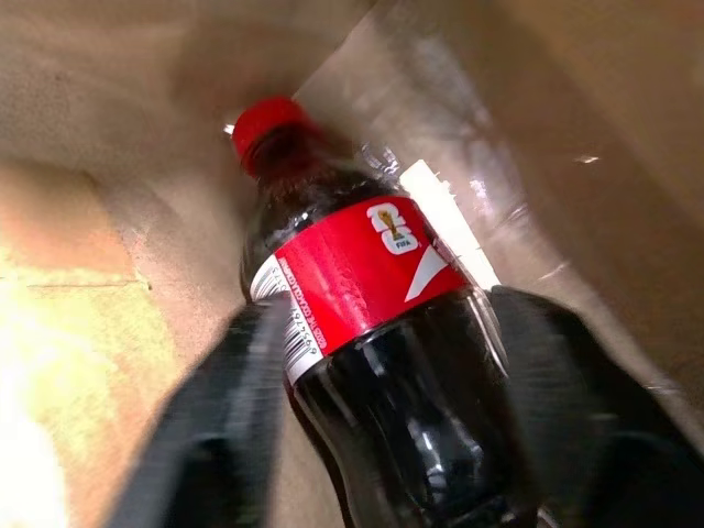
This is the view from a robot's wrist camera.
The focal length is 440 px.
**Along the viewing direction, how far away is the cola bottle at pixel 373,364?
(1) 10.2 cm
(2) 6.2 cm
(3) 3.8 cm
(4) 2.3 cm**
1

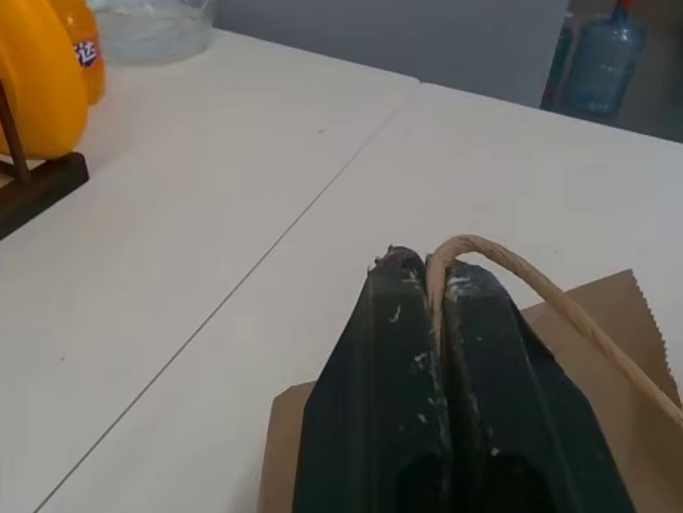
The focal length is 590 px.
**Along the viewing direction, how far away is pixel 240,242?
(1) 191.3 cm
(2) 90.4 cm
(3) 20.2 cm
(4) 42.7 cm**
4

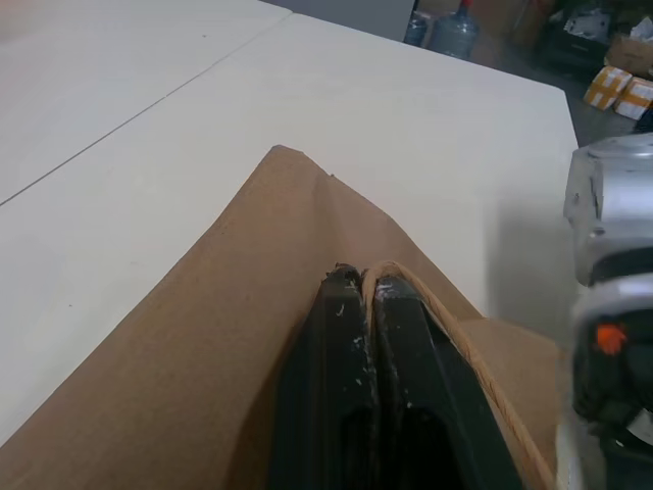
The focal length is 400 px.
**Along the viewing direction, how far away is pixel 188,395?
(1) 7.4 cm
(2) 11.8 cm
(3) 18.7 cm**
1

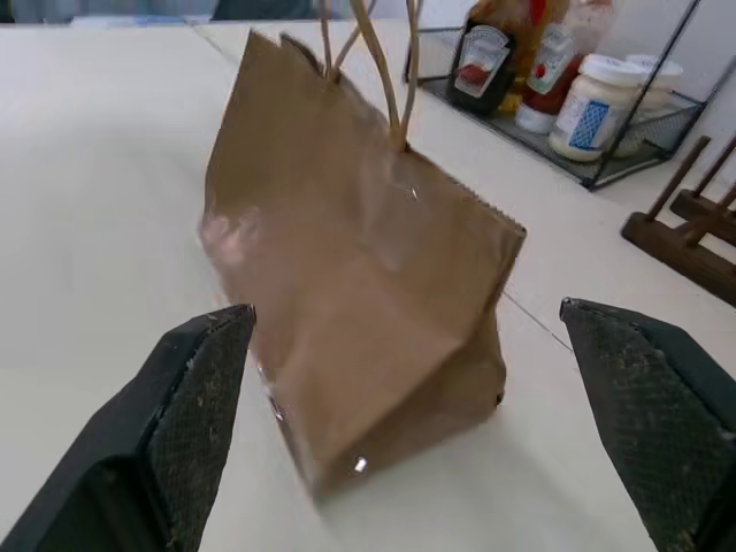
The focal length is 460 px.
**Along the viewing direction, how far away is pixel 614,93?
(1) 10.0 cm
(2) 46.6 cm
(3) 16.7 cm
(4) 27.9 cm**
2

